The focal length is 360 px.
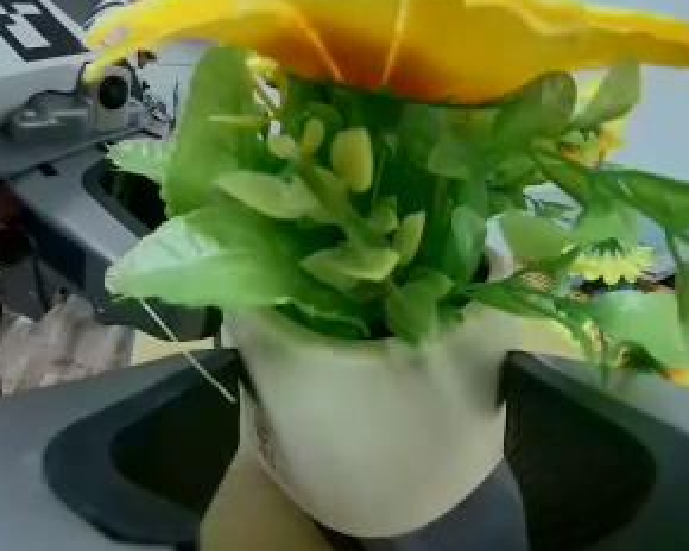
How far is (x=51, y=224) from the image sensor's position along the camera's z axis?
0.345 ft

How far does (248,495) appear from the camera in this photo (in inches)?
8.83

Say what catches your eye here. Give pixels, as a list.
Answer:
- pot [376, 423]

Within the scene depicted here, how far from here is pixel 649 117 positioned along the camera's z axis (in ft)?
1.193

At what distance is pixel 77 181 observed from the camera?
0.120 meters
